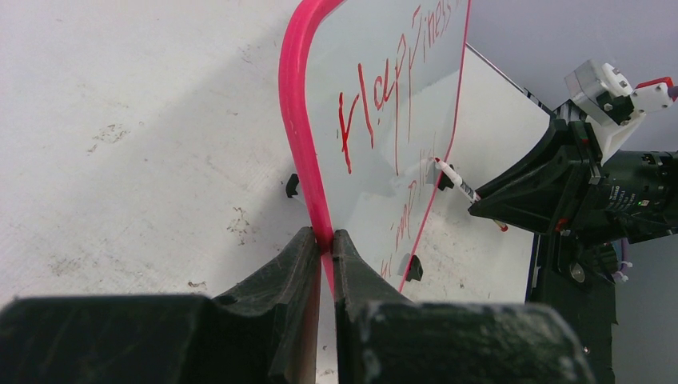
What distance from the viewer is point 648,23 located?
0.555m

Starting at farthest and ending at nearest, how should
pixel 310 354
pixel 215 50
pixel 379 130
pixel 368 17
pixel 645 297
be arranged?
1. pixel 645 297
2. pixel 215 50
3. pixel 379 130
4. pixel 368 17
5. pixel 310 354

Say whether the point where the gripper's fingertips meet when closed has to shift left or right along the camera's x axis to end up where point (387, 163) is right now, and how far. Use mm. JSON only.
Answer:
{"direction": "right", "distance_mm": 34}

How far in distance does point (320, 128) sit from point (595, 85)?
0.257 meters

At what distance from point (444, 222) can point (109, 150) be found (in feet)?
1.220

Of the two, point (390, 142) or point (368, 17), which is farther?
point (390, 142)

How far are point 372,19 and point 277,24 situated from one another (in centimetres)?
36.4

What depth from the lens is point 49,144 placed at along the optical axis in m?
0.288

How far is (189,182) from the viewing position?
12.74 inches

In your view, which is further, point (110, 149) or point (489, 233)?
point (489, 233)

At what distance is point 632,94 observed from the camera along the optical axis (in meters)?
0.250

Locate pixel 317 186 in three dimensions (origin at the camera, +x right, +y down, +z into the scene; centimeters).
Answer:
(-0.7, -0.3, 11.8)

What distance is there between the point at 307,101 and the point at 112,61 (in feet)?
1.104

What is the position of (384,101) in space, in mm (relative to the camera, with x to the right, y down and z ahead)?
(23, -46, 169)

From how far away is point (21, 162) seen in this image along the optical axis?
0.902ft

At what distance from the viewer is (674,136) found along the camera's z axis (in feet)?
2.151

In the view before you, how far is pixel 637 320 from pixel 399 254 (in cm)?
46.5

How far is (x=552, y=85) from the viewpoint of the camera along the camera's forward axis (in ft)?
2.245

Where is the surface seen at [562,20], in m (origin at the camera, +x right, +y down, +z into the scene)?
(0.396, -0.308, 0.600)

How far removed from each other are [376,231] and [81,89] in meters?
0.306

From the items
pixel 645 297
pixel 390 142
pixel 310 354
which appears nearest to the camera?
pixel 310 354

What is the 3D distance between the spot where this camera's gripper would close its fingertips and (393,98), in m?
0.084

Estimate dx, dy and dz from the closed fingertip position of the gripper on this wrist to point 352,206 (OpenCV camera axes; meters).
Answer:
(0.012, -0.012, 0.007)

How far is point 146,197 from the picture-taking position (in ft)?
0.996

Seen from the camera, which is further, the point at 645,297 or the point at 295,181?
the point at 645,297

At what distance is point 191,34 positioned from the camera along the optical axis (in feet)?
1.275

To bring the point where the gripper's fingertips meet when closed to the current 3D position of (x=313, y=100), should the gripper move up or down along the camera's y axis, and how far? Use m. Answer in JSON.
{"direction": "up", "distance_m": 0.046}
